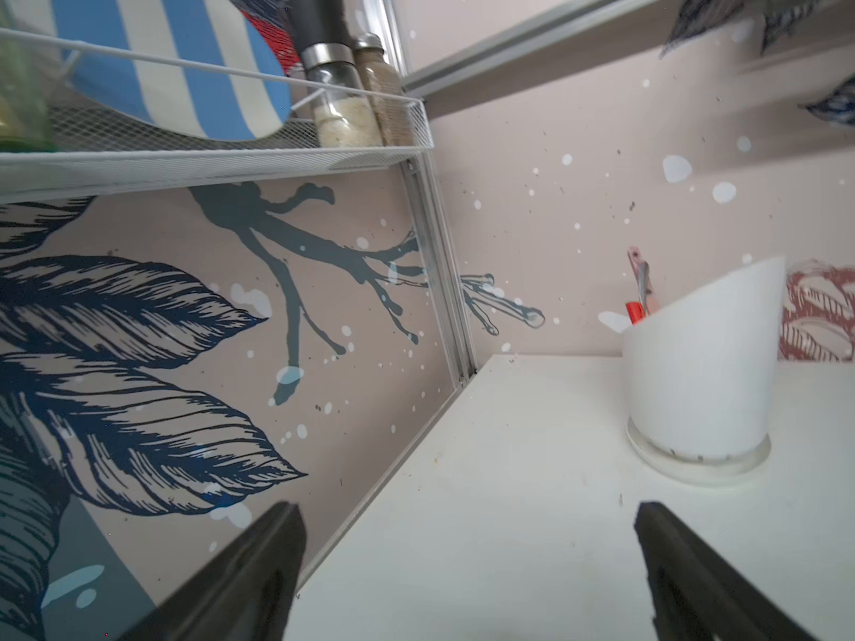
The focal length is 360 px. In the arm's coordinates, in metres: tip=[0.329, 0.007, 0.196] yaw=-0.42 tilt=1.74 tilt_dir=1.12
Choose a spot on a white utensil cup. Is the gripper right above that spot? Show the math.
White utensil cup: pixel (697, 377)
Going straight down, the gripper lands: below the image
Gap right in the image ~ 0.160 m
Gap up in the image ~ 0.177 m
Image right, in the arm's axes = (cos(yaw), sin(yaw)) = (cos(-0.42), sin(-0.42)) = (0.913, -0.408)
Image up, in the arm's axes = (-sin(yaw), cos(yaw)) = (0.408, 0.913)
Move = gap right * image right + gap up * image up = 0.160 * (0.913, -0.408) + 0.177 * (0.408, 0.913) = (0.218, 0.096) m
New position = tip + move = (0.329, 0.007) + (0.218, 0.096) = (0.547, 0.103) m
Length of the move = sqrt(0.218**2 + 0.096**2) = 0.238 m
Lined up (within 0.02 m)? 0.238 >= 0.02, so no
